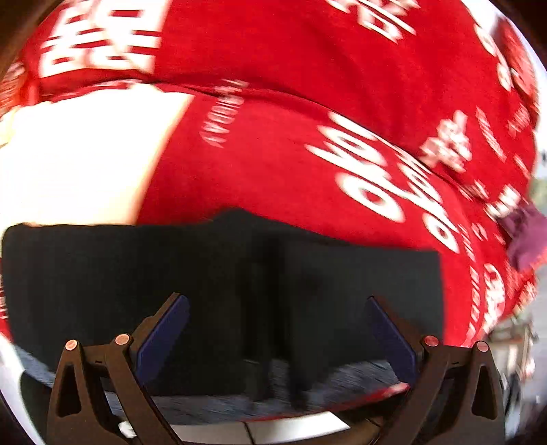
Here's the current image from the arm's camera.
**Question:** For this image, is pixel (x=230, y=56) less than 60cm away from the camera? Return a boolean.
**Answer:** true

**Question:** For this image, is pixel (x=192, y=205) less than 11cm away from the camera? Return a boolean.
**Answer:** false

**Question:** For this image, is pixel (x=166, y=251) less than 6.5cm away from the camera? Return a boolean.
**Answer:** false

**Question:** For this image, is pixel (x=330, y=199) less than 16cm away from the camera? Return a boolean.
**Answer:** false

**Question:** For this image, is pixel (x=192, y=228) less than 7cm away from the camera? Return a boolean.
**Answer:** false

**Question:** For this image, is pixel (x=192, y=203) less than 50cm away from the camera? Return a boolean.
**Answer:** true

